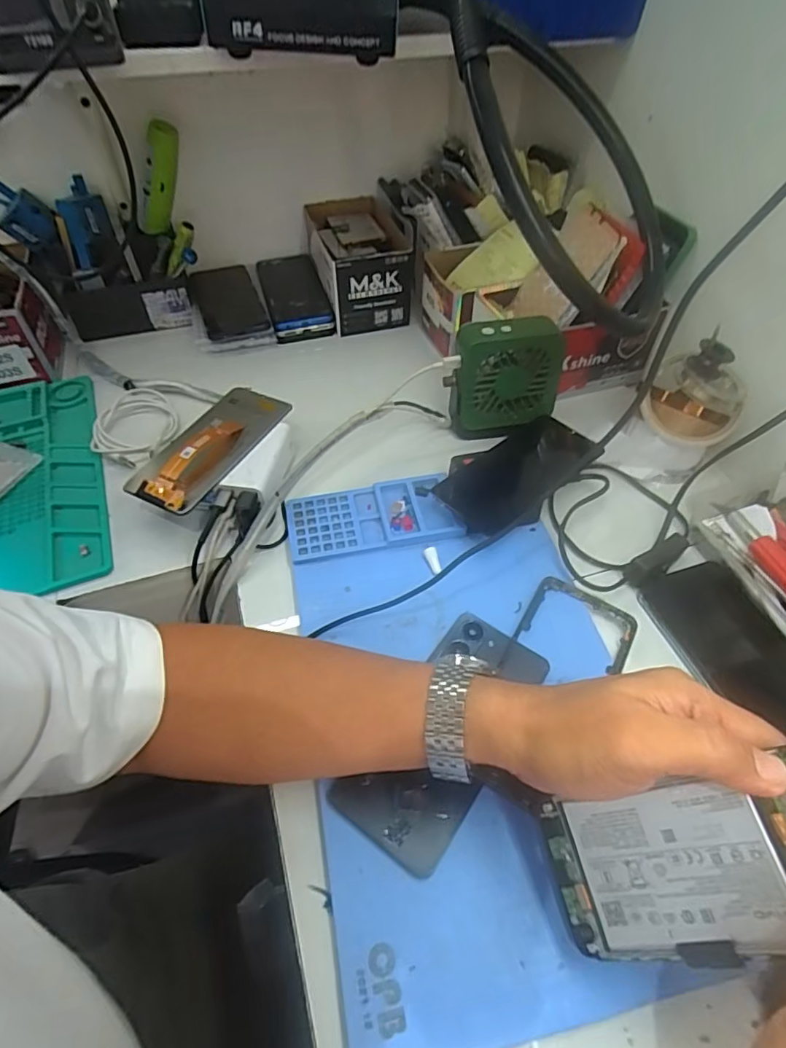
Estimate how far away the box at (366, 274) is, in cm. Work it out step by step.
Edge pixels: (361, 196), (361, 334)
Physical size ≈ 17.7 cm
Size in pixels = 334 − 196 = 138 px
Focal length ≈ 540 px
Depth = focal length × physical size ÷ size in pixels = 540 × 17.7 ÷ 138 = 69.3 cm
